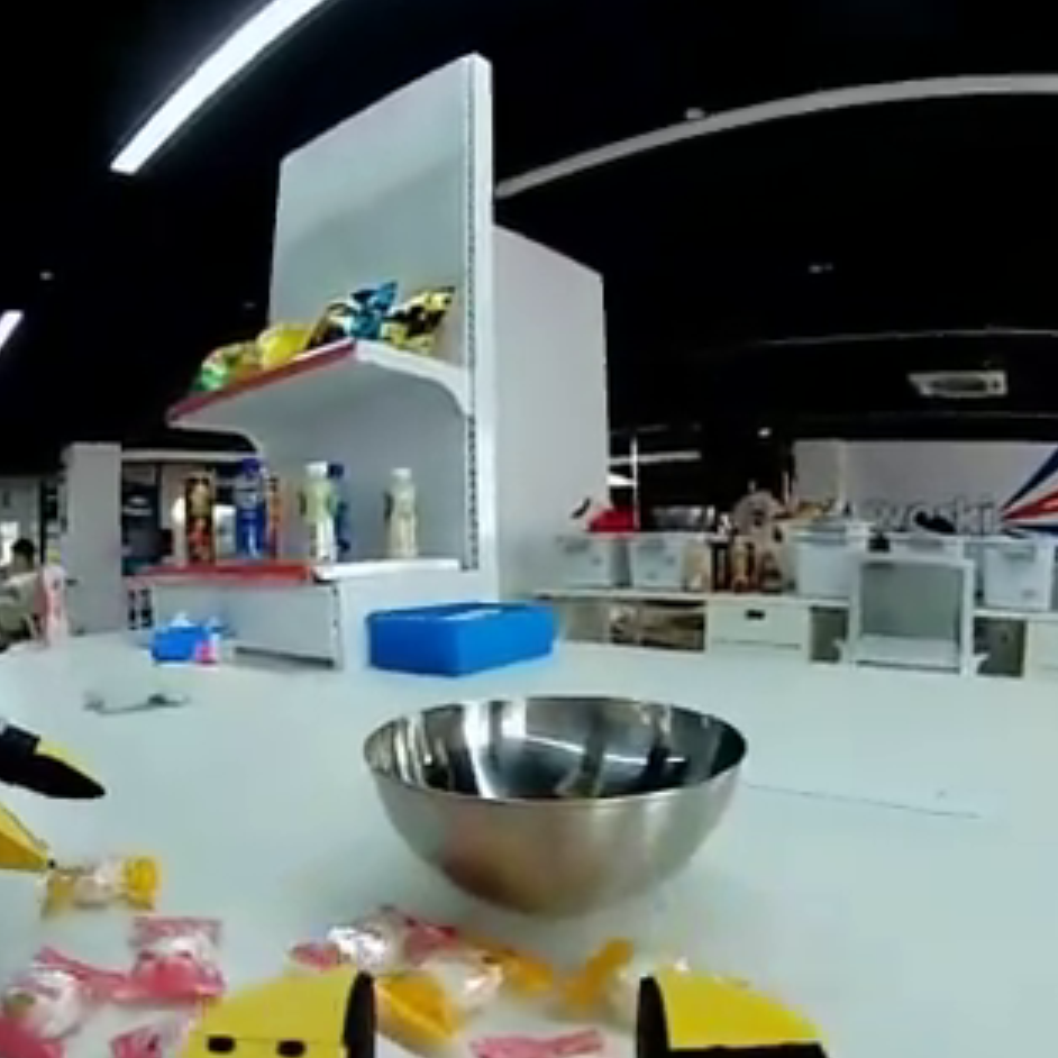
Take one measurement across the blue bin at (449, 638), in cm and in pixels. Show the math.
Physical size ≈ 31.3 cm
Edge pixels: (368, 638), (554, 638)
Size in the image = 554 - 368 = 186 px
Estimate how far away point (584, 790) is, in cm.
42.0
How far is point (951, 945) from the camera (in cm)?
27.6
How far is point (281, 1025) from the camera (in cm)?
7.4
